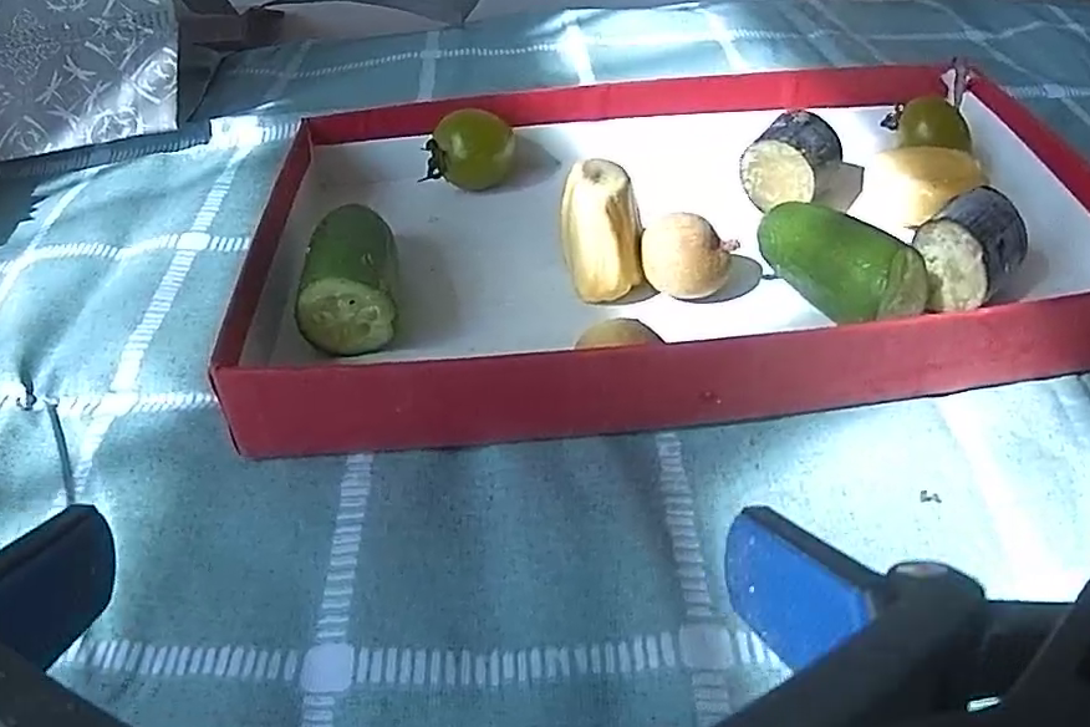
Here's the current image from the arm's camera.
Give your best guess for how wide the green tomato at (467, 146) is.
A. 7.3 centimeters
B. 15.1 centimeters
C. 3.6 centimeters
C
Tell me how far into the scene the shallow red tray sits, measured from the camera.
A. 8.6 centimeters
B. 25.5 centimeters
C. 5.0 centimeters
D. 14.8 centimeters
B
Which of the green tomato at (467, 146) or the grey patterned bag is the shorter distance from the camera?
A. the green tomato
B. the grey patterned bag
A
